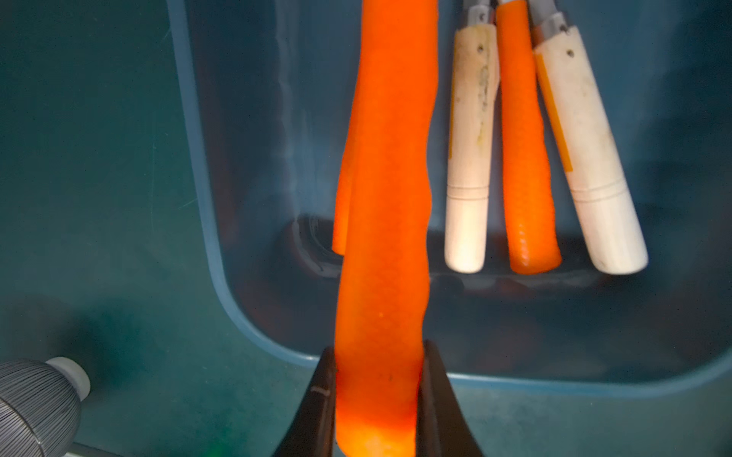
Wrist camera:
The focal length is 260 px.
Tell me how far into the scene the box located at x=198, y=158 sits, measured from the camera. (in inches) roughly 4.5in
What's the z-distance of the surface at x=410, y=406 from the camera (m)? roughly 0.074m
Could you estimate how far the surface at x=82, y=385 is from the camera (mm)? roughly 253mm
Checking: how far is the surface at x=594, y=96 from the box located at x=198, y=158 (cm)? roughly 19.8cm
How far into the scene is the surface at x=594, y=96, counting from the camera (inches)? roughly 5.2in
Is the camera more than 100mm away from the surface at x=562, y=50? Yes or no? yes
